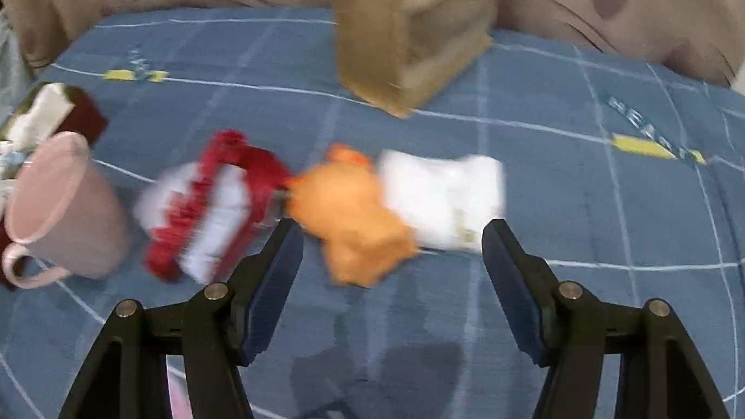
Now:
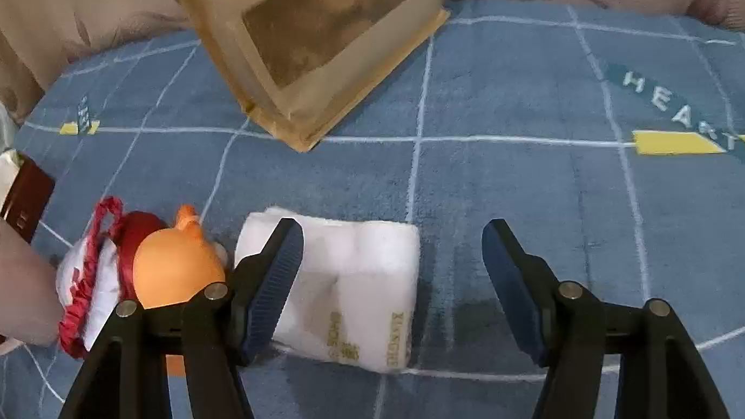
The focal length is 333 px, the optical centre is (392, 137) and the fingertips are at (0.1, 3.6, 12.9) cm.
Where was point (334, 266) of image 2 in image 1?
[453, 182]
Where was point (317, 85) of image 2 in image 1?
[422, 72]
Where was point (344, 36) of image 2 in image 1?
[442, 43]
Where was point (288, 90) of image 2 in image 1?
[411, 72]
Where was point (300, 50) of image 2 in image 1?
[419, 46]
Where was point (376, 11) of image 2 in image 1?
[459, 29]
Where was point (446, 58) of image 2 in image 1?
[494, 70]
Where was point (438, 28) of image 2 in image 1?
[484, 48]
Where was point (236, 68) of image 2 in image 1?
[363, 48]
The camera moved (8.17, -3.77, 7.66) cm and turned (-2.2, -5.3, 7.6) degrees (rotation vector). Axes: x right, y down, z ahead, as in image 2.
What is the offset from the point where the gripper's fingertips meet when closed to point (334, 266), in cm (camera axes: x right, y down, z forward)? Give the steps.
Same point in image 1: (453, 182)
Lens distortion: small
Without the rotation = (453, 182) rotated by (2.2, 5.3, -7.6) degrees = (490, 159)
Shift in x = 490 - 334 = 156 px
Pixels from centre = 490 - 392 = 98 px
Depth = (focal length * move right - pixels from centre * move ahead) / shift = (333 * 8.17 - 98 * 7.66) / 156 = (2720.61 - 750.68) / 156 = 1969.93 / 156 = 12.6 cm
Right of the camera ≈ -2.4 cm
Down from the camera ≈ 5.2 cm
From the fingertips = (right, down, depth) - fingertips = (-2.4, 5.2, 12.6) - (0.1, 3.6, 12.9) = (-2.5, 1.6, -0.3) cm
Is that point where the fingertips would close? maybe
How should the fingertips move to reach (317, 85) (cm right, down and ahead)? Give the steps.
Same point in image 1: (422, 72)
Lens distortion: small
Without the rotation = (422, 72) rotated by (2.2, 5.3, -7.6) degrees = (444, 52)
Shift in x = 444 - 317 = 127 px
Pixels from centre = 444 - 392 = 52 px
Depth = (focal length * move right - pixels from centre * move ahead) / shift = (333 * 8.17 - 52 * 7.66) / 127 = (2720.61 - 398.32) / 127 = 2322.29 / 127 = 18.3 cm
Right of the camera ≈ -4.2 cm
Down from the camera ≈ -3.0 cm
From the fingertips = (right, down, depth) - fingertips = (-4.2, -3.0, 18.3) - (0.1, 3.6, 12.9) = (-4.3, -6.6, 5.4) cm
Is that point where the fingertips would close? no
